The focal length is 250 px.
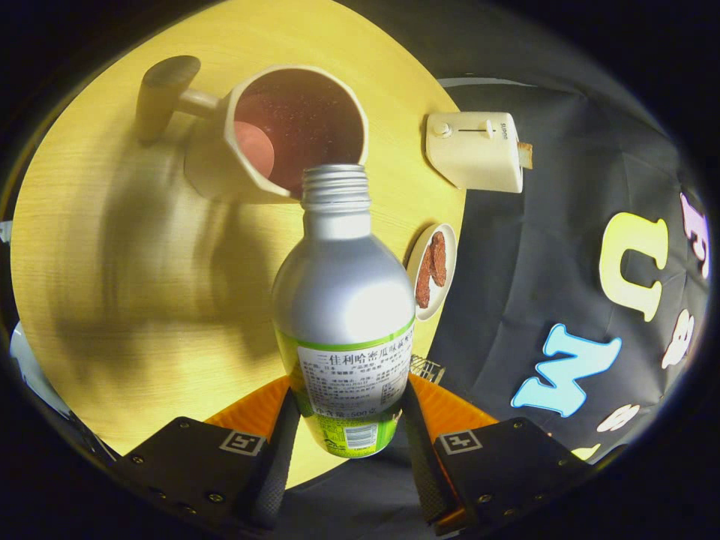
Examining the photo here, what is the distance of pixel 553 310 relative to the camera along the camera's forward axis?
50.8 centimetres

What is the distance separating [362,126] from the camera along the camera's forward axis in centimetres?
11.4

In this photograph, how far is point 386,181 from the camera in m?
0.341

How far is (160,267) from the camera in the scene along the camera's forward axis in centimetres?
15.7

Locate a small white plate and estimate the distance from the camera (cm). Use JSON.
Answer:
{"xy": [432, 270], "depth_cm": 45.6}

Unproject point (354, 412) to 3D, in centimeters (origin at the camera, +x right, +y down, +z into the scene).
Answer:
(-0.2, 7.4, 9.4)

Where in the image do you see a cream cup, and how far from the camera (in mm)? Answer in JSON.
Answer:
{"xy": [286, 131], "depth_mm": 163}

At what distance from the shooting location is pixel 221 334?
20.4cm

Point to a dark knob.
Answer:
(166, 90)

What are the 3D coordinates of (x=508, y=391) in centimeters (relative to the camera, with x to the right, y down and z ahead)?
(45.1, 40.9, 55.1)

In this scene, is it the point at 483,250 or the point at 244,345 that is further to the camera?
the point at 483,250

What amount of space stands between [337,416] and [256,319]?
166 mm

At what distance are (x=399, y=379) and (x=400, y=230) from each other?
1.042 feet

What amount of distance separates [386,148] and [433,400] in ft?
1.193

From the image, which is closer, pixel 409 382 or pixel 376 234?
pixel 409 382

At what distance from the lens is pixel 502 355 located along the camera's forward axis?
0.585 m

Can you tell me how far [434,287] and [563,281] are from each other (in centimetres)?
40.3

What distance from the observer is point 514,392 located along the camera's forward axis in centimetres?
53.9

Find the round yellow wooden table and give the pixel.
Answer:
(113, 285)

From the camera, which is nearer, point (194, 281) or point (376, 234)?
point (194, 281)

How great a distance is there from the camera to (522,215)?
0.572 meters

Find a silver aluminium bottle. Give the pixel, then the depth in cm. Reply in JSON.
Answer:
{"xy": [344, 300], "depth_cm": 8.0}

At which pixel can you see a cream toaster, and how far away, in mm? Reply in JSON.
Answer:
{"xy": [477, 150], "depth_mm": 320}
